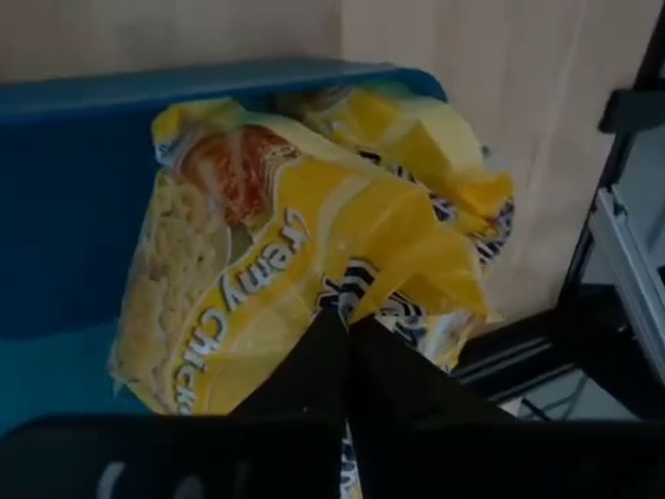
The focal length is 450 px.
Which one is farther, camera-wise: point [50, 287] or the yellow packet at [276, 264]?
Point [50, 287].
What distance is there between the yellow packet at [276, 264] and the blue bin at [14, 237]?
About 119 millimeters.
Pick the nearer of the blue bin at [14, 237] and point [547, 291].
The blue bin at [14, 237].
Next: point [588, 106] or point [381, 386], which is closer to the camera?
Point [381, 386].
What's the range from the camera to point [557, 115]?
About 262 millimeters.
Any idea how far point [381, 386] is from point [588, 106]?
About 265 millimeters.
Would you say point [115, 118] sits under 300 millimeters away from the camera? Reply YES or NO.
YES.
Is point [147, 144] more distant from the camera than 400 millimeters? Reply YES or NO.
NO.
